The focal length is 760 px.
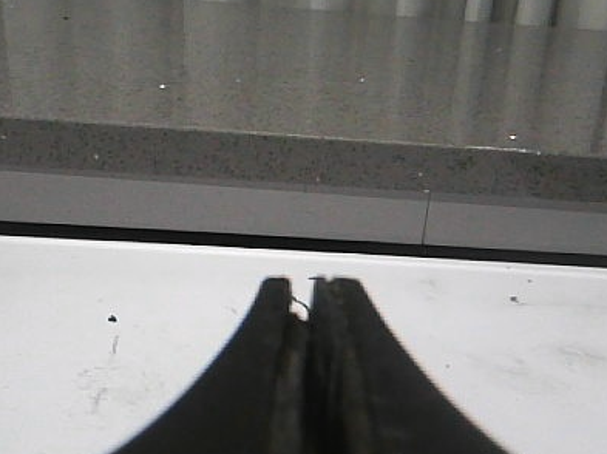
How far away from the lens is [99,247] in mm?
588

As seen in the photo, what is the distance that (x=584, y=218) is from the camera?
0.602m

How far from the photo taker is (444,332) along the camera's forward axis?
0.508 metres

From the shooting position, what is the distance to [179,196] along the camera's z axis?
1.942ft

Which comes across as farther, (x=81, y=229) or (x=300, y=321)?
(x=81, y=229)

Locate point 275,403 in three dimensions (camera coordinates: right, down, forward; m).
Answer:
(-0.003, 0.019, 0.085)

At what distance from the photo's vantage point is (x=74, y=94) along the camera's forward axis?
622 millimetres

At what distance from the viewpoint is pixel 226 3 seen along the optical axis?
3.654 feet

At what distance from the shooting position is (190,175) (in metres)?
0.579

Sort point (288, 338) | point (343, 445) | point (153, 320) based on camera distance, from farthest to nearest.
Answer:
point (153, 320)
point (288, 338)
point (343, 445)

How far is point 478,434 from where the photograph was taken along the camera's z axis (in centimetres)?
7.8

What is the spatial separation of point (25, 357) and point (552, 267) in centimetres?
39.1

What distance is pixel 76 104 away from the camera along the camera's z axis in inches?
23.47

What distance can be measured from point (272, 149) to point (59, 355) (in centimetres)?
20.9

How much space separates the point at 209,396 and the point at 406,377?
23mm

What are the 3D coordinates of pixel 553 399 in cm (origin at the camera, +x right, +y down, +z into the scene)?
(14.6, 10.0, 45.2)

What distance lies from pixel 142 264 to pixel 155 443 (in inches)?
19.83

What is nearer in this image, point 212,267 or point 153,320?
point 153,320

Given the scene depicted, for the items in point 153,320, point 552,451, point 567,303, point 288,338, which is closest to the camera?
point 288,338

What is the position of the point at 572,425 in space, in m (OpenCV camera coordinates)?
(0.149, 0.109, 0.431)

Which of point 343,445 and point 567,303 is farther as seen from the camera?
point 567,303

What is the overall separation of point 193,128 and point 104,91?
0.400ft

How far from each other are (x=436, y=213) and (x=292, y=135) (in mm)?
133
